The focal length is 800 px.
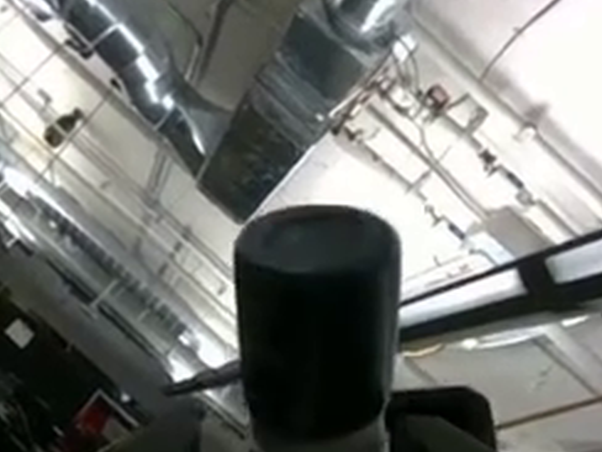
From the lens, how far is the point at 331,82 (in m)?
2.719

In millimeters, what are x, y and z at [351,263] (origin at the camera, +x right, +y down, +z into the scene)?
(5, 4, 79)

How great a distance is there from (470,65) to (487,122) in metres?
0.223

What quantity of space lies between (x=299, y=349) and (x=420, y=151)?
3.086 meters

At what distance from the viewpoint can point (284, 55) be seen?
279.5cm

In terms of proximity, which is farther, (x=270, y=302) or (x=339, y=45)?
(x=339, y=45)

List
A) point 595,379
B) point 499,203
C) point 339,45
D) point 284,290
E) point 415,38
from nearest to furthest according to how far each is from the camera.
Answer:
point 284,290, point 339,45, point 415,38, point 499,203, point 595,379

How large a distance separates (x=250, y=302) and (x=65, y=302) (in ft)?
17.536

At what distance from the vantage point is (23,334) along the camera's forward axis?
16.474 feet

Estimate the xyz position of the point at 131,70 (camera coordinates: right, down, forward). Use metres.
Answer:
(-0.767, -0.692, 3.614)

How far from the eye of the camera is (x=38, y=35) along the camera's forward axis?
4354 millimetres

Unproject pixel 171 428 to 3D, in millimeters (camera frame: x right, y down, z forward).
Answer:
(-16, 24, 93)

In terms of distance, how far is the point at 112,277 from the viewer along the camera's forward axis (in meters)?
5.301

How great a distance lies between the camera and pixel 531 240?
3085 millimetres

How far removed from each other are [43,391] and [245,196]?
2223 mm

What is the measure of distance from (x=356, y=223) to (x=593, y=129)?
8.998 ft

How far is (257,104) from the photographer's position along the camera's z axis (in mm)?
3090

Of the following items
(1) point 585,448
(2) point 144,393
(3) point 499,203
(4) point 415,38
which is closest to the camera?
(4) point 415,38

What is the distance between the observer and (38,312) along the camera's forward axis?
5079 millimetres

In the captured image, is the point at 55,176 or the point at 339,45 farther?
the point at 55,176

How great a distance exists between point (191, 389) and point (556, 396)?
2299mm

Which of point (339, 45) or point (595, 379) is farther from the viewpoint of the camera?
point (595, 379)

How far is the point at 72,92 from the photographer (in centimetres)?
469.0
